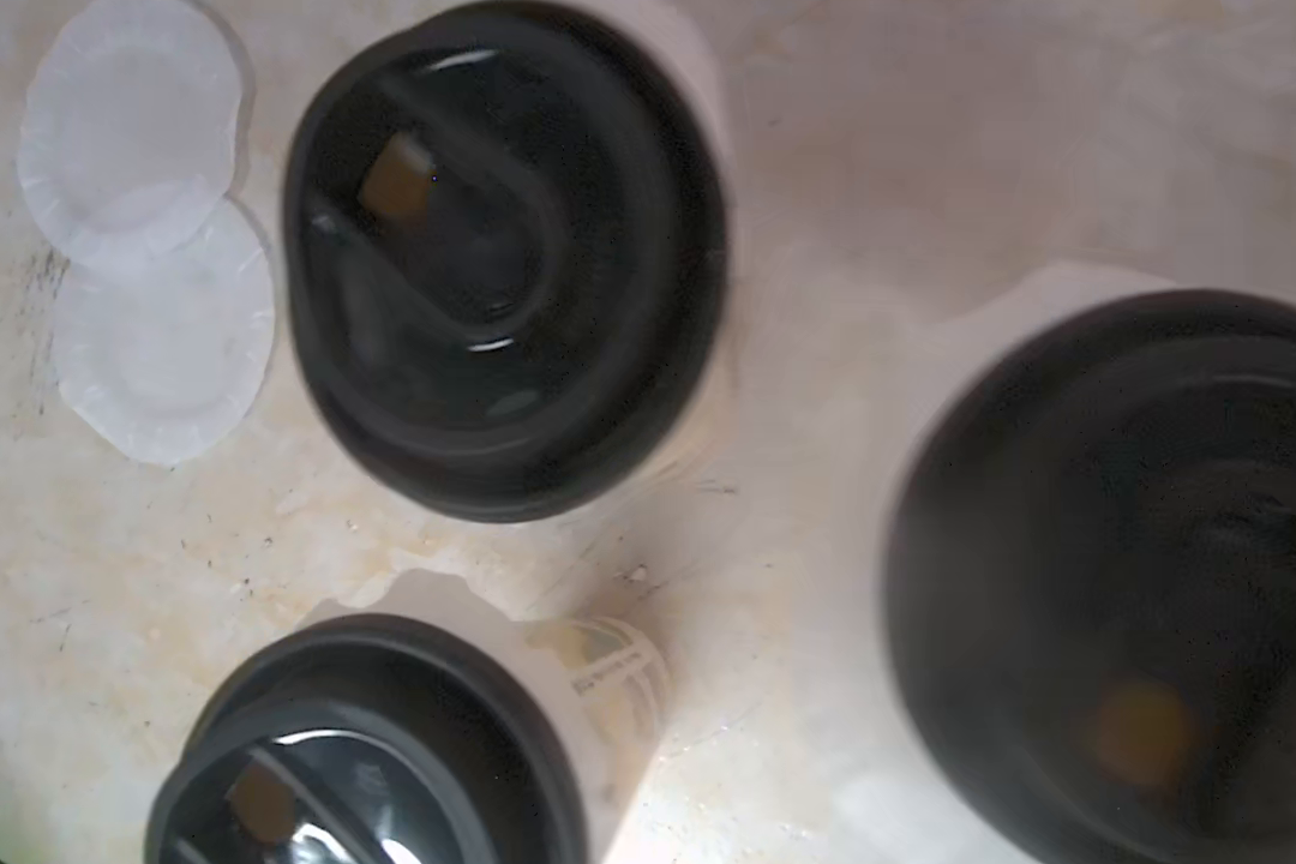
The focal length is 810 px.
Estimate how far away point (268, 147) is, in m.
0.357
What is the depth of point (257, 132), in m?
0.358
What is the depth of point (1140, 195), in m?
0.290
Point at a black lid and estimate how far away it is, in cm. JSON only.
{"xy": [507, 210], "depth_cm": 14.1}
